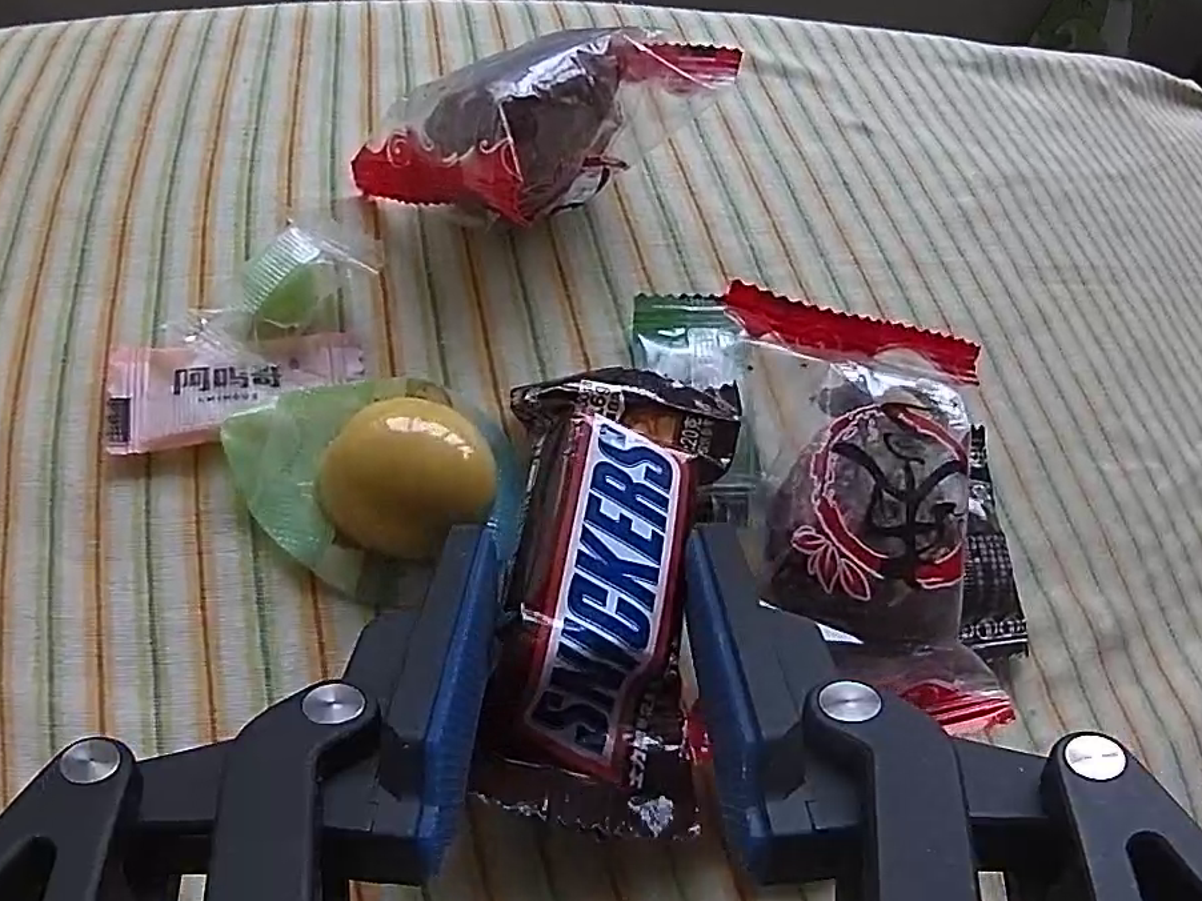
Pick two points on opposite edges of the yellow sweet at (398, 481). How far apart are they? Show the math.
True size ~ 2.8 cm
Edge pixels: (337, 530), (471, 424)
Apparent size = sqrt((471 - 337)**2 + (530 - 424)**2) = 171 px
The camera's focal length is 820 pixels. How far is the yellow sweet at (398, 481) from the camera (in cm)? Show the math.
Depth = focal length * true size / apparent size = 820 * 2.8 / 171 = 13.4 cm
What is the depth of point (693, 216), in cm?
19.3
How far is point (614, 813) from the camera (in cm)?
10.0
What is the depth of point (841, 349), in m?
0.15
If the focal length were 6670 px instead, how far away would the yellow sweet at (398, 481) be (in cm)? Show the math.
Depth = focal length * true size / apparent size = 6670 * 2.8 / 171 = 109.2 cm
